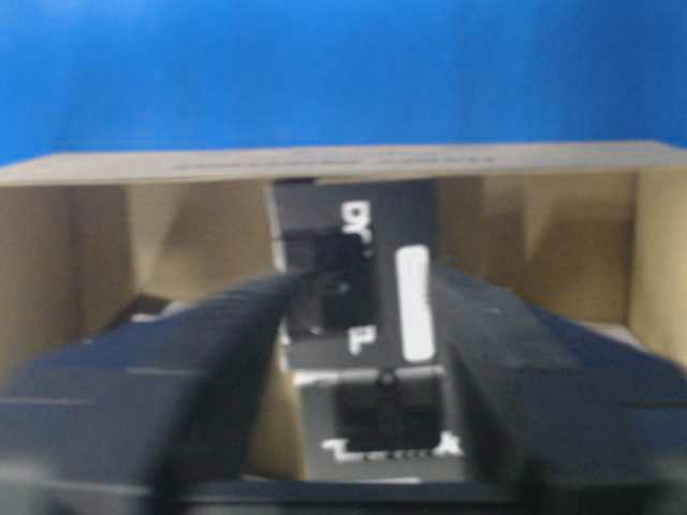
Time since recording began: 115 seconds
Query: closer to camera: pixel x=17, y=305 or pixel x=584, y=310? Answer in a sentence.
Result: The nearer one is pixel x=17, y=305.
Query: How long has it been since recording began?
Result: 115 seconds
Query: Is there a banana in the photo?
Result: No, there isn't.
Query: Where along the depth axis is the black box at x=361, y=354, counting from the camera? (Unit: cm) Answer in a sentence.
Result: Its depth is about 20.9cm.
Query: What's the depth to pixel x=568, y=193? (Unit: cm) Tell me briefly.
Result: Depth: 24.5cm.
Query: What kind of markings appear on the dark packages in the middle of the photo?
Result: White lettering and a white bar
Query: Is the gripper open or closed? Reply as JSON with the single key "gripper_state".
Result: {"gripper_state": "open"}
